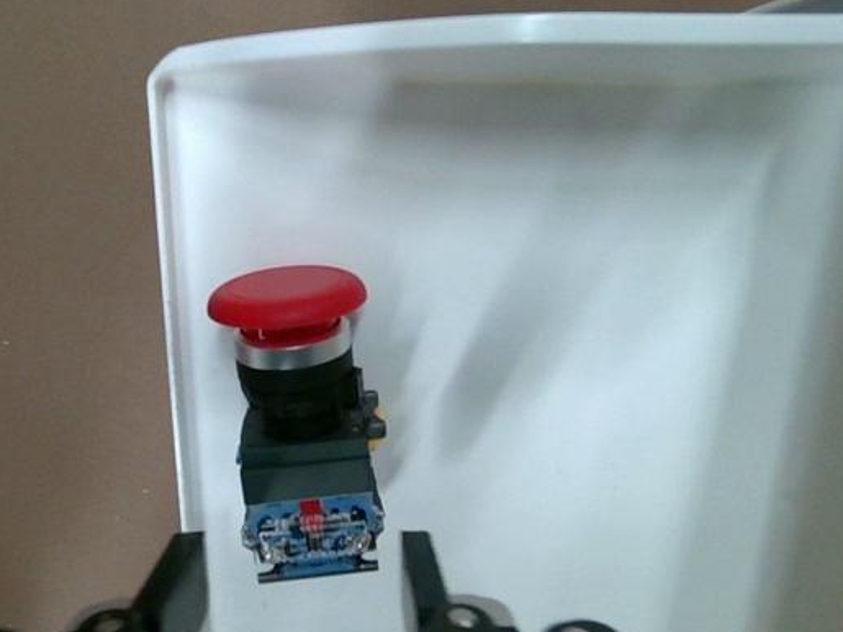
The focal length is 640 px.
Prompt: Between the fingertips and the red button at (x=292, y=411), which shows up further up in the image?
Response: the red button at (x=292, y=411)

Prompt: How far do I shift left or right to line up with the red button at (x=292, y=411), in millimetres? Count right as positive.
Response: -3

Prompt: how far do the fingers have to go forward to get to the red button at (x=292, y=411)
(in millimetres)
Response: 15

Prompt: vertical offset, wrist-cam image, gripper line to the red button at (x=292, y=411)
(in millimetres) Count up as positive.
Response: 36

